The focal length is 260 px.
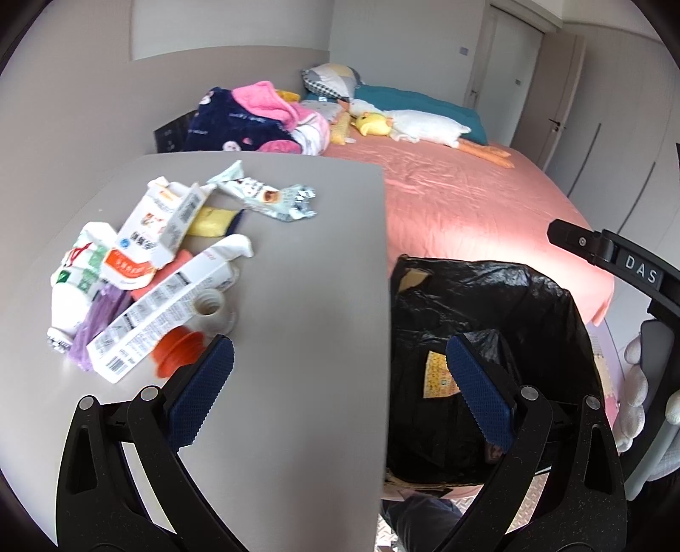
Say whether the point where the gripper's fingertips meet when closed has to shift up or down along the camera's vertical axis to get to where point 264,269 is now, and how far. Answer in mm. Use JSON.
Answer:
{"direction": "up", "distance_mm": 35}

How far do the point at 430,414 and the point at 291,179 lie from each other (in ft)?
1.474

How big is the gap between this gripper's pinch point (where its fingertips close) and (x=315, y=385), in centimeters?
5.7

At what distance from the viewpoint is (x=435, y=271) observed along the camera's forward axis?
0.408 m

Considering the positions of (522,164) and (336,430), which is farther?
(522,164)

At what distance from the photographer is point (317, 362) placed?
0.176m

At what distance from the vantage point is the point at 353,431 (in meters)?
0.145

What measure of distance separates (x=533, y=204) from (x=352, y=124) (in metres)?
1.102

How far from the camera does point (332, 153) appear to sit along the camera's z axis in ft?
3.501

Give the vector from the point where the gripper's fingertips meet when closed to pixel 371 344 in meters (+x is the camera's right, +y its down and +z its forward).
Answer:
(0.023, 0.020, 0.060)

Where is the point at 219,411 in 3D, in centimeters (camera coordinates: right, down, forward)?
(-8.1, 9.3, 14.1)

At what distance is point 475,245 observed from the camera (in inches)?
32.86

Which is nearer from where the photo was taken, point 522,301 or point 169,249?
point 169,249

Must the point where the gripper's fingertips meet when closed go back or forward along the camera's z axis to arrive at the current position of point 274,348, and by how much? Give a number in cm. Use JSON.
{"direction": "forward", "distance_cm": 4.8}

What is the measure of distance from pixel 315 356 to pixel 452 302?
35.6cm

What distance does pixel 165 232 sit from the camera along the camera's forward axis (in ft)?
0.590

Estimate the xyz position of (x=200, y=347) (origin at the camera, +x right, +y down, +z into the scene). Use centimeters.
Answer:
(-8.6, 4.7, 13.8)

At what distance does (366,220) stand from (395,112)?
1441 mm

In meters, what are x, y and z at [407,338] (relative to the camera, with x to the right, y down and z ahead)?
(0.135, 0.139, 0.513)

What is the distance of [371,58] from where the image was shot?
81.62 inches

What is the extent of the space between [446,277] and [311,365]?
12.37 inches

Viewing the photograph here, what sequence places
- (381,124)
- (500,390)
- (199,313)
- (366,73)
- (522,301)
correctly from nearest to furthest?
(500,390)
(199,313)
(522,301)
(381,124)
(366,73)

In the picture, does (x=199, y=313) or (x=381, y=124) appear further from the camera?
(x=381, y=124)

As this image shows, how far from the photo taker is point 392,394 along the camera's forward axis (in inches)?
16.89

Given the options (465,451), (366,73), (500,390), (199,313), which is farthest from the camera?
(366,73)

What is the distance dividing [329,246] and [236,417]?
0.175 meters

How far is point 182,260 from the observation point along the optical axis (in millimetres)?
197
